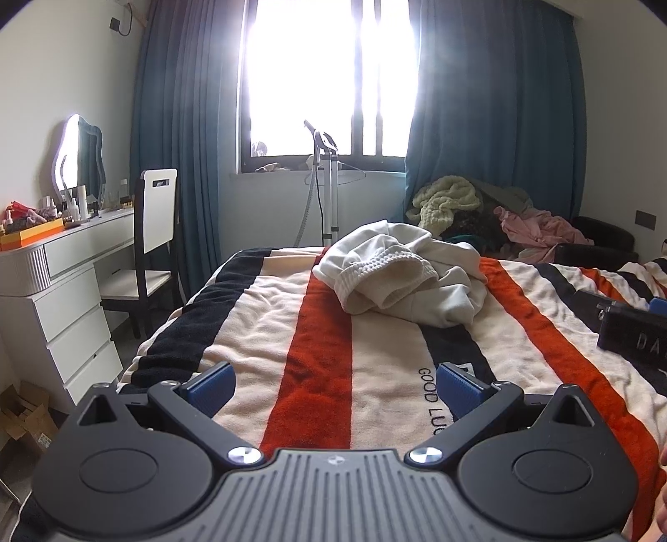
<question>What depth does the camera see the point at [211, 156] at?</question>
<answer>1.78 m.</answer>
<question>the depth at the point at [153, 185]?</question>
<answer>1.17 m.</answer>
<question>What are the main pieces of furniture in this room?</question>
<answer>Bed, white vanity with drawers, chair</answer>
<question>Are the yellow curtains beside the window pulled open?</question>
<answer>The curtains are pulled open, but they are blue, not yellow.</answer>
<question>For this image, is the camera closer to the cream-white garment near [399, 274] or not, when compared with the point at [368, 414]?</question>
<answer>No.</answer>
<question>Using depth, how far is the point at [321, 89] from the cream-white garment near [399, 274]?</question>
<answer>1.90 m.</answer>
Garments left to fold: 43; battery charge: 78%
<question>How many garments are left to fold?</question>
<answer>There are 43 garments left to fold.</answer>
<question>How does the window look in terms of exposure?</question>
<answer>The window is overexposed, so the view outside is washed out to white.</answer>
